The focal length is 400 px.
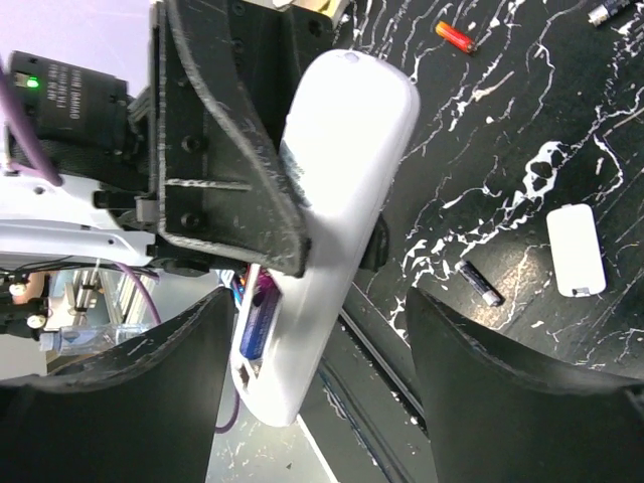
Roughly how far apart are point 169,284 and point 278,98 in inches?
26.65

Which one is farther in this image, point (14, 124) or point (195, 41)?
point (14, 124)

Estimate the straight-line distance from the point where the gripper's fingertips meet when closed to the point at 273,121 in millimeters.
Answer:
80

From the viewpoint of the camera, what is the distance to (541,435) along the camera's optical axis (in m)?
0.058

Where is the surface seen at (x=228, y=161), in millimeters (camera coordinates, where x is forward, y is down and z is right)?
(142, -30, -35)

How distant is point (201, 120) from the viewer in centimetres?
15.6

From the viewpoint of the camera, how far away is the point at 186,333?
9.7 centimetres

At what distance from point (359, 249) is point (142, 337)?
62 millimetres

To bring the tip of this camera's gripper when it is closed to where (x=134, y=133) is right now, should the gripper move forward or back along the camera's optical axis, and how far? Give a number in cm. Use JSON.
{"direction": "forward", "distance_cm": 7.5}

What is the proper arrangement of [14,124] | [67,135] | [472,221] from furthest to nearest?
[472,221]
[67,135]
[14,124]

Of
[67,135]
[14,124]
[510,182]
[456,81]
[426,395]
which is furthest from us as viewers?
[456,81]

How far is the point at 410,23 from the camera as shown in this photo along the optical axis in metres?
0.389

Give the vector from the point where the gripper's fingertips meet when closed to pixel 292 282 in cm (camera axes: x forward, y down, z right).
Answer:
(-2.2, -0.8, -0.9)

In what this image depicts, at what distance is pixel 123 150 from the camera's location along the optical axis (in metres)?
0.220

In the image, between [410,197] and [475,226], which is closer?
[475,226]

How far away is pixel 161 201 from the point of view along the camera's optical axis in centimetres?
15.5

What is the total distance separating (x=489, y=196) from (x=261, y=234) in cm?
24.4

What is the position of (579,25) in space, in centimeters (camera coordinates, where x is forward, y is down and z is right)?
(27.6, -15.6, 17.9)

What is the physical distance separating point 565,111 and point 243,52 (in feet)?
0.769

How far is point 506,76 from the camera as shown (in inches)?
12.25

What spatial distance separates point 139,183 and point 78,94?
0.060 metres

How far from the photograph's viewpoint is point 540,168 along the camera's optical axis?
0.285 metres

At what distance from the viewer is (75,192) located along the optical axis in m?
0.266

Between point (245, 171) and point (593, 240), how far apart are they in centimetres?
23.7

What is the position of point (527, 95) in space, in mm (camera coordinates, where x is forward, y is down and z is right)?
(297, -115, 154)

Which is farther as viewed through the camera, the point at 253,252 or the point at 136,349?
the point at 253,252

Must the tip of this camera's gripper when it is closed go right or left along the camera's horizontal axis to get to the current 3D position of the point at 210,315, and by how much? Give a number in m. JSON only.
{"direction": "left", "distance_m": 0.032}
